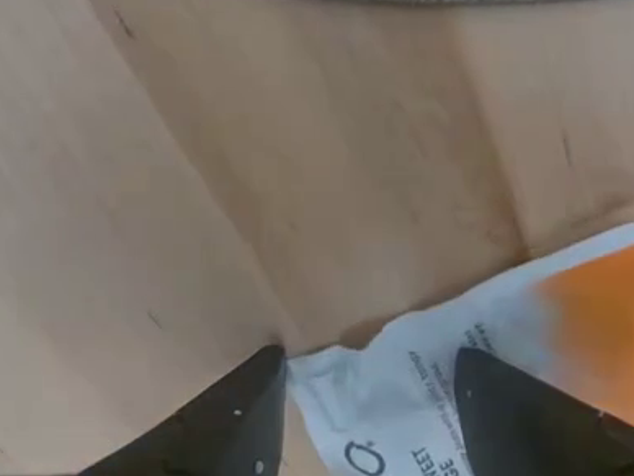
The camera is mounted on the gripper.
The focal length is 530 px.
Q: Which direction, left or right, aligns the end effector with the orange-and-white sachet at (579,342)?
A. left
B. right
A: B.
